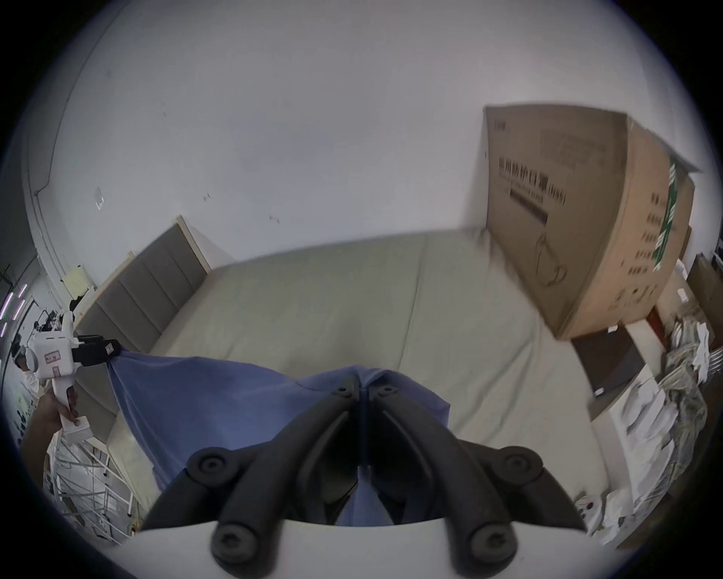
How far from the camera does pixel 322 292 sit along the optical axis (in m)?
0.681

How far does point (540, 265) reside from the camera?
0.443 metres

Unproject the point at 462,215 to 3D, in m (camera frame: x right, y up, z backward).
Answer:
(0.427, 0.313, -0.808)

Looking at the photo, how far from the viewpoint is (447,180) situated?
72.4 centimetres

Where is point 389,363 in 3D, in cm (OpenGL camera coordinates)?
(6.1, -15.9, -44.3)

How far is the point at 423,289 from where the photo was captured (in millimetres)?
595

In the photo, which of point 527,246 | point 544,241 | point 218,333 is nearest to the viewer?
point 544,241

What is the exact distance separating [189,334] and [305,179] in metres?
0.780

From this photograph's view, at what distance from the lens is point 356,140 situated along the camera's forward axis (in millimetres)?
660

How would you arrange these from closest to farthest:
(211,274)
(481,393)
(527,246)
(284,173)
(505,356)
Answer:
1. (481,393)
2. (505,356)
3. (527,246)
4. (284,173)
5. (211,274)

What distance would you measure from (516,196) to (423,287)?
0.427 m

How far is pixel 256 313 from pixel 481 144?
1024mm

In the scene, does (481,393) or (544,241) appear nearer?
(481,393)

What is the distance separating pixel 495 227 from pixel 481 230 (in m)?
0.088

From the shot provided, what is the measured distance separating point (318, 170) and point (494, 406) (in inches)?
35.86

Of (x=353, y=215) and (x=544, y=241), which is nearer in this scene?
(x=544, y=241)

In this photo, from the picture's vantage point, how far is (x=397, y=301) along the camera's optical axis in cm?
58.2

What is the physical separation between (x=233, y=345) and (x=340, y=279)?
411mm

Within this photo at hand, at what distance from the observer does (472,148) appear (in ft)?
2.033

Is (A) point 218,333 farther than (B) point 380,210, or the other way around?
(B) point 380,210

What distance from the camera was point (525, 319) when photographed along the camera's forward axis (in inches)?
17.20

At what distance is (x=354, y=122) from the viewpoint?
615 millimetres

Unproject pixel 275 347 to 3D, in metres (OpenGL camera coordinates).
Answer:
(-0.233, -0.156, -0.539)
